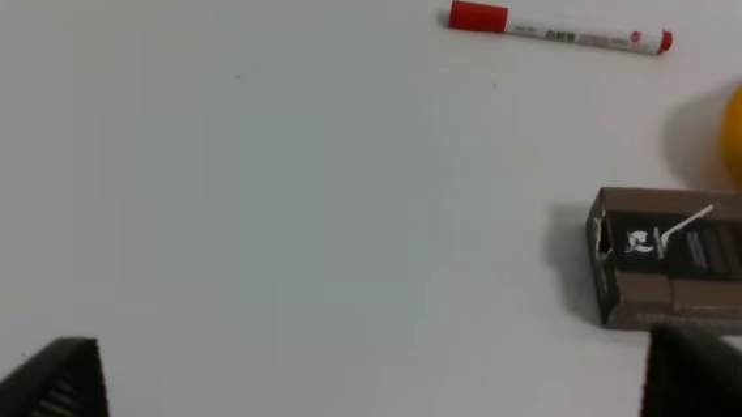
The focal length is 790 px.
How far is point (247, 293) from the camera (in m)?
0.405
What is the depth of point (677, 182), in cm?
45.6
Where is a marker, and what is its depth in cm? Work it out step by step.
Pixel: (476, 17)
Endpoints: (450, 13), (671, 44)
Size in the image = √((671 − 450)² + (44 − 13)²) = 223 px
True size ≈ 13.9 cm
Depth = focal length × true size ÷ size in the image = 790 × 13.9 ÷ 223 = 49.2 cm
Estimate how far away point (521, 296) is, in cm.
41.0
